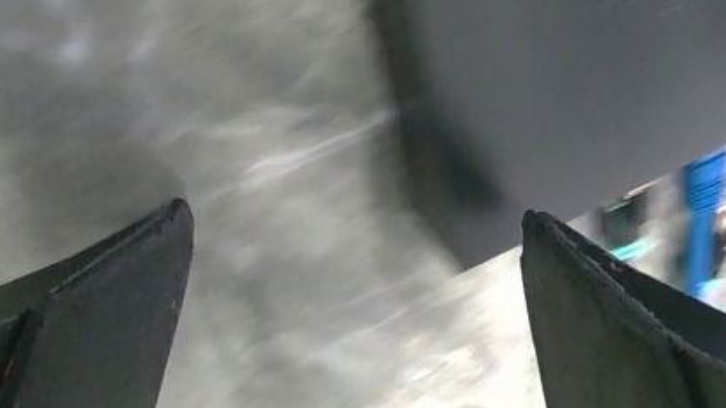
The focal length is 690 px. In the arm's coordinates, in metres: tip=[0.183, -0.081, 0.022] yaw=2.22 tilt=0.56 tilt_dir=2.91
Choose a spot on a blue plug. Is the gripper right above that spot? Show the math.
Blue plug: pixel (707, 174)
Spot straight below the gripper: (325, 180)
Offset right in the picture ≈ 0.109 m
Offset up in the picture ≈ -0.016 m
Picture right, in the arm's axes = (cos(yaw), sin(yaw)) = (cos(2.22), sin(2.22)) = (-0.605, 0.797)
Picture up, in the arm's axes = (-sin(yaw), cos(yaw)) = (-0.797, -0.605)
Move = offset right · picture right + offset up · picture up = 0.109 · (-0.605, 0.797) + (-0.016) · (-0.797, -0.605) = (-0.053, 0.097) m
New position = tip + move = (0.183, -0.081) + (-0.053, 0.097) = (0.130, 0.016) m
Distance to move = √((-0.053)² + 0.097²) = 0.111 m
Lined up (within 0.02 m)? 0.111 ≥ 0.02, so no
